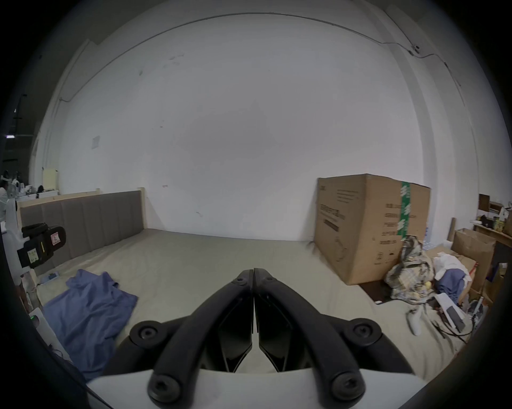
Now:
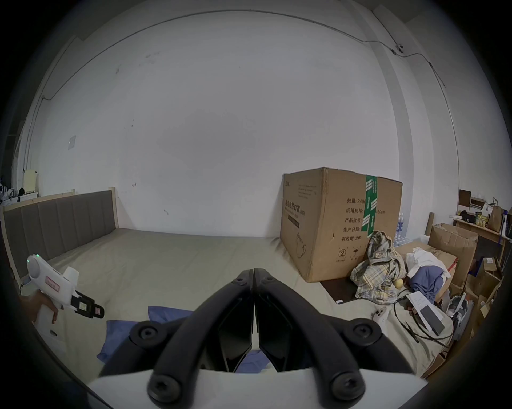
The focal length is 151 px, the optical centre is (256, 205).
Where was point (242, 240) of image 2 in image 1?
[276, 243]
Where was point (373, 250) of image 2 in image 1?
[406, 253]
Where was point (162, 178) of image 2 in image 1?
[195, 180]
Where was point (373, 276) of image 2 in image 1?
[407, 278]
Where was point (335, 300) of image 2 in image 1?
[374, 301]
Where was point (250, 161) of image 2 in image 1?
[286, 165]
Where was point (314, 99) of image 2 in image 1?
[344, 104]
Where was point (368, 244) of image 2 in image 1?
[402, 248]
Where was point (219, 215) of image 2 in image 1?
[254, 218]
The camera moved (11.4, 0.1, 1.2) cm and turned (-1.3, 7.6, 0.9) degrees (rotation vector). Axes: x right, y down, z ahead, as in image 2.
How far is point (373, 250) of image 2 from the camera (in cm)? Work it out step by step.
In image 1: (406, 253)
Lens distortion: too large to triangulate
Depth by eye: about 54.6 cm
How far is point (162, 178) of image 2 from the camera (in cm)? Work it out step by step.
In image 1: (195, 180)
Lens distortion: too large to triangulate
Depth by eye: about 105.0 cm
